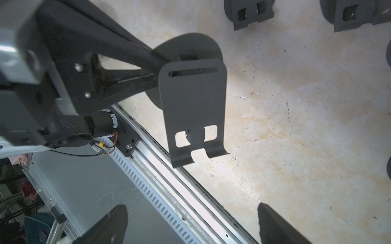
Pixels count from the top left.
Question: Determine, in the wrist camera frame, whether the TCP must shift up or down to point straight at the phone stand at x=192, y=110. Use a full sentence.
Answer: From the wrist cam's viewpoint, getting the tool on the phone stand at x=192, y=110 means going up.

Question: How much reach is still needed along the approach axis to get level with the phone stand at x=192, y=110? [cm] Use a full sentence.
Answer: Only counting the approach direction, the phone stand at x=192, y=110 is forward of the fingertip plane by 4.6 cm.

